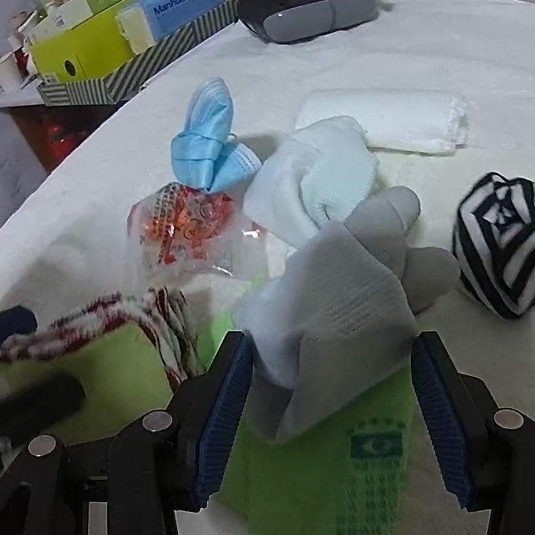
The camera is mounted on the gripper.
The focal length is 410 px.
Could you tell me the width of the grey sock at 337,313 in mm? Answer in JSON.
Answer:
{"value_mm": 49}
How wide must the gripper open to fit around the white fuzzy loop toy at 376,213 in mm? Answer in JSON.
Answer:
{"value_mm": null}
